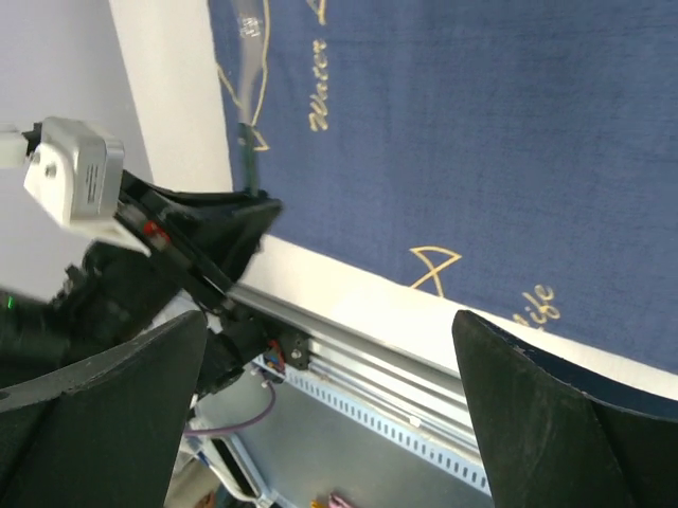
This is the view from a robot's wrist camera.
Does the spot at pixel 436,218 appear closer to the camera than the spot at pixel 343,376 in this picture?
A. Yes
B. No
A.

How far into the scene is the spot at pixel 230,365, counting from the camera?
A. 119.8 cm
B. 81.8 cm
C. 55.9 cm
C.

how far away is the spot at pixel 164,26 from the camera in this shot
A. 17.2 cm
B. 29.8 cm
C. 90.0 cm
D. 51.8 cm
D.

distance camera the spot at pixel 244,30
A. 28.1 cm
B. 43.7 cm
B.

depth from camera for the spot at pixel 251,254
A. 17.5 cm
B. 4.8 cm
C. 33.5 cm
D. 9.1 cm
C.

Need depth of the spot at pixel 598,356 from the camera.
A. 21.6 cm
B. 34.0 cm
B.

